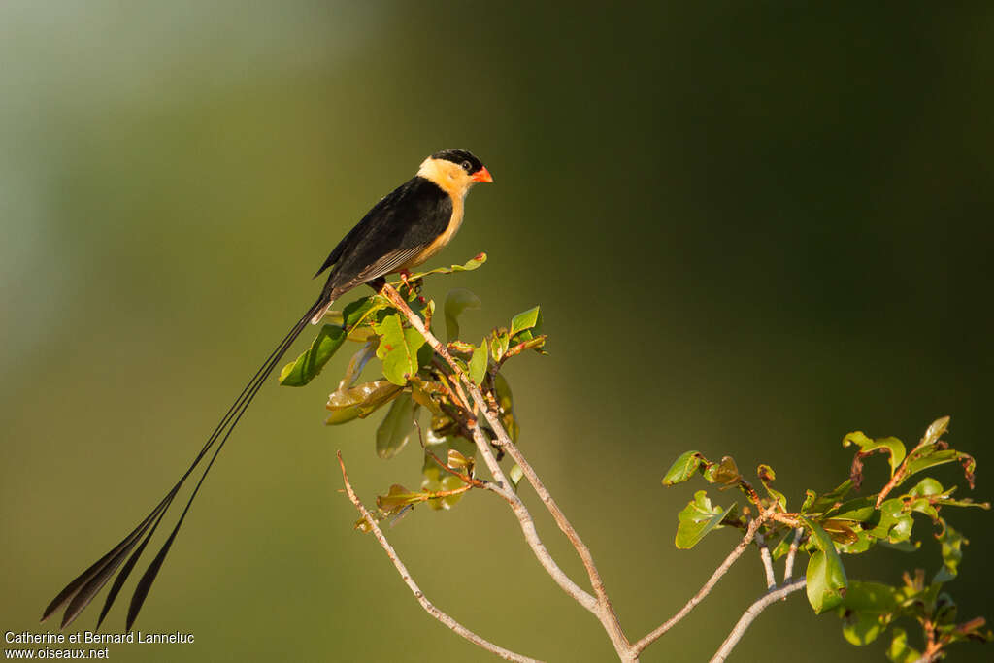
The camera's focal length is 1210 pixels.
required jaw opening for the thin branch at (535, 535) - 7 millimeters
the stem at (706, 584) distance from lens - 579 millimeters
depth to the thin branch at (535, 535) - 637 millimeters
